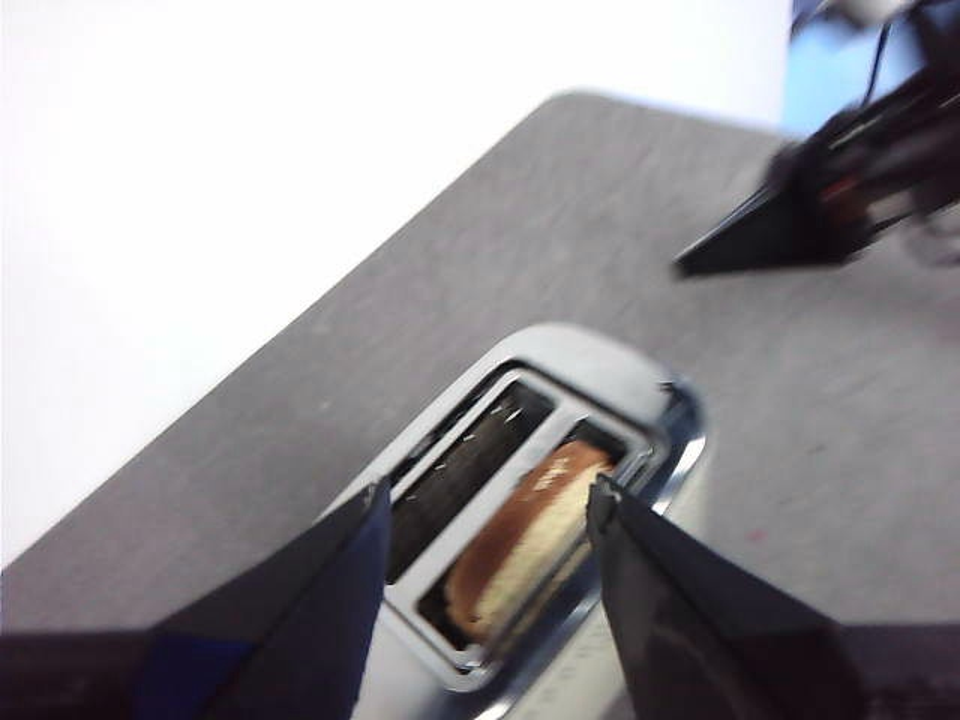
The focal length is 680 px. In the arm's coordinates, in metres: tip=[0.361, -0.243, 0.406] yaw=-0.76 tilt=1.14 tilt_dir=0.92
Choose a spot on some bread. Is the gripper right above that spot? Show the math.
Bread: pixel (528, 533)
Where the gripper would land: below the picture
Gap right in the picture ≈ -0.022 m
Gap up in the picture ≈ 0.084 m
Picture right, in the arm's axes = (cos(yaw), sin(yaw)) = (cos(-0.76), sin(-0.76)) = (0.725, -0.689)
Picture up, in the arm's axes = (-sin(yaw), cos(yaw)) = (0.689, 0.725)
Move = gap right × picture right + gap up × picture up = -0.022 × (0.725, -0.689) + 0.084 × (0.689, 0.725) = (0.042, 0.076) m
Goal = tip + move = (0.361, -0.243) + (0.042, 0.076) = (0.403, -0.167) m
Distance to move = √(0.042² + 0.076²) = 0.087 m
Lined up (within 0.02 m)? 0.087 ≥ 0.02, so no
